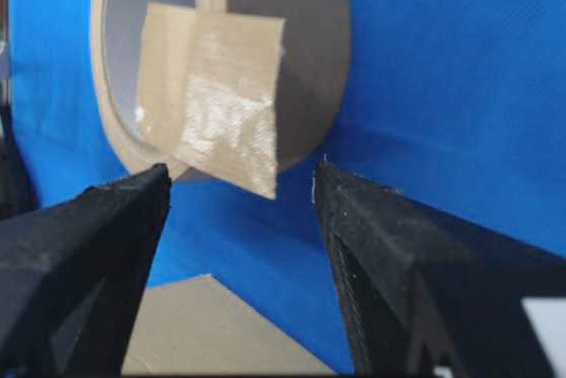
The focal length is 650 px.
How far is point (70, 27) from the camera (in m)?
0.42
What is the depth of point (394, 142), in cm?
19.6
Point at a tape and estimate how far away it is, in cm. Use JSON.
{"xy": [214, 95], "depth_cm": 19.2}
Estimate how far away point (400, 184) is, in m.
0.20
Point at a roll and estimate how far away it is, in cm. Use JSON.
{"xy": [304, 30], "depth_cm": 19.8}
